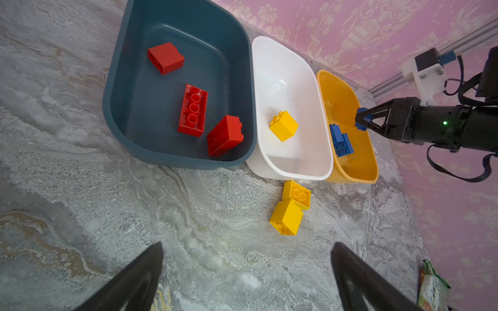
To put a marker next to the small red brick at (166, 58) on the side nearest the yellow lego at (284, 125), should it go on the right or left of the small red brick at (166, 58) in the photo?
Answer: right
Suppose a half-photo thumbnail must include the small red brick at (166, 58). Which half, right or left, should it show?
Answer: left
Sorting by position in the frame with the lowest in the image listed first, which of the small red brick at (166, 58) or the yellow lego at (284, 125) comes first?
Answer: the yellow lego
